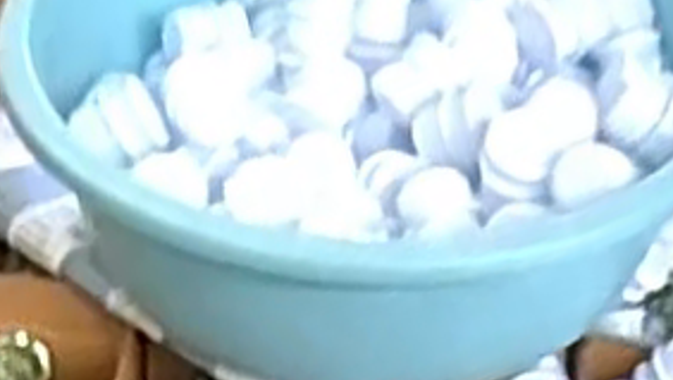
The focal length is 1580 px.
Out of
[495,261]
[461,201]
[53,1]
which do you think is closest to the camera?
[495,261]

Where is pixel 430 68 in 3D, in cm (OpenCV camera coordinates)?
(4.7, -6.0, 78.4)

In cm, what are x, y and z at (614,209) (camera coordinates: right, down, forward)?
(12.0, 0.8, 68.1)

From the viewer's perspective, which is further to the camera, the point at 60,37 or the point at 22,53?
the point at 60,37

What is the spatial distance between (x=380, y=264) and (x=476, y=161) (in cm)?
8.9

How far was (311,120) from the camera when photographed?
2.613ft

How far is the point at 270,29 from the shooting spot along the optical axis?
33.16 inches

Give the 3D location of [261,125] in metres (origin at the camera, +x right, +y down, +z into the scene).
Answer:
(-0.038, -0.033, 0.800)

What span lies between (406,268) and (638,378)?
184mm

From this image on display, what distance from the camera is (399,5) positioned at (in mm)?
845

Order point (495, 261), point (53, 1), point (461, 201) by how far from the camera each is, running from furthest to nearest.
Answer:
1. point (53, 1)
2. point (461, 201)
3. point (495, 261)

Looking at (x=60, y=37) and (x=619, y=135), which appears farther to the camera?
(x=60, y=37)

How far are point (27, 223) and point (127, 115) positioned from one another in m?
0.100

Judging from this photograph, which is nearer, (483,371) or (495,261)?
(495,261)

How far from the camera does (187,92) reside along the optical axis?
0.816 meters

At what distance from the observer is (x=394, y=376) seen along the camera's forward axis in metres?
0.766

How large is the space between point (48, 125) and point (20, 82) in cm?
3.8

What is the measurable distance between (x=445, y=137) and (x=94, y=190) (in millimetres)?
173

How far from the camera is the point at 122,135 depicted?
75.5 centimetres

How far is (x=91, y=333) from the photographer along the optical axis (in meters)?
0.840

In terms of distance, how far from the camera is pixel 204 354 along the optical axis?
0.777m

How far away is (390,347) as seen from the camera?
2.517 ft

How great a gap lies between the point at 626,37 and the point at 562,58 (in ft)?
0.114
